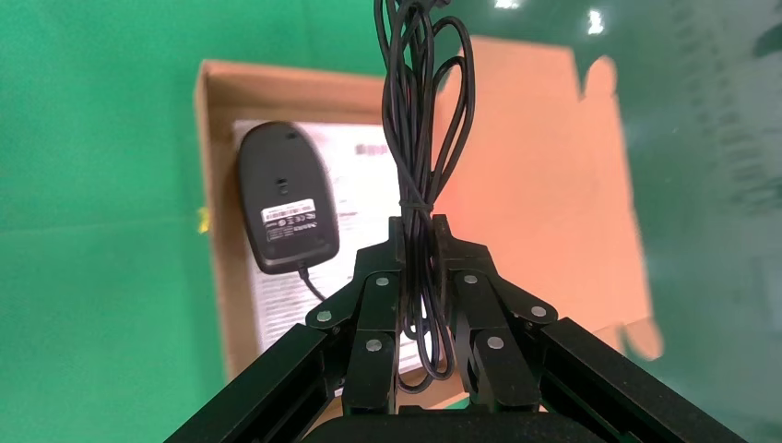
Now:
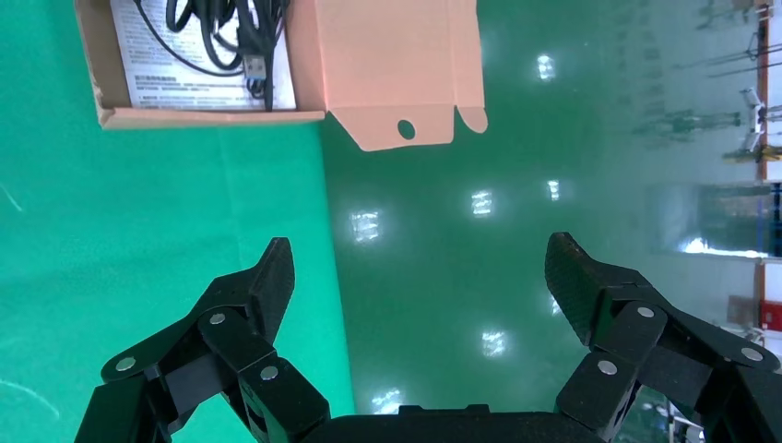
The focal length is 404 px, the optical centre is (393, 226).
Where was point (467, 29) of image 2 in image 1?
[623, 233]
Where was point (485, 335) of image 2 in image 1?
out of view
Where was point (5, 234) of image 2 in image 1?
out of view
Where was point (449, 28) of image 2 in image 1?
[605, 239]
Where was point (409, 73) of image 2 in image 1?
[570, 309]
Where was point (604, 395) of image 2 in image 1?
on the gripper
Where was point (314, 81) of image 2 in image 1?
hidden
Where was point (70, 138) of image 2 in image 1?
out of view
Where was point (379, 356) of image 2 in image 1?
out of view
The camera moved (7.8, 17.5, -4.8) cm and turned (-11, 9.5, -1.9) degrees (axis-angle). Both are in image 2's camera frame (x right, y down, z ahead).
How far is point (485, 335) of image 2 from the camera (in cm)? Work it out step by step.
Match in image 1: out of view, so can't triangulate
Depth ≈ 59.0 cm
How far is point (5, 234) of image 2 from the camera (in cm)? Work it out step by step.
Match in image 1: out of view, so can't triangulate
Depth ≈ 28.0 cm
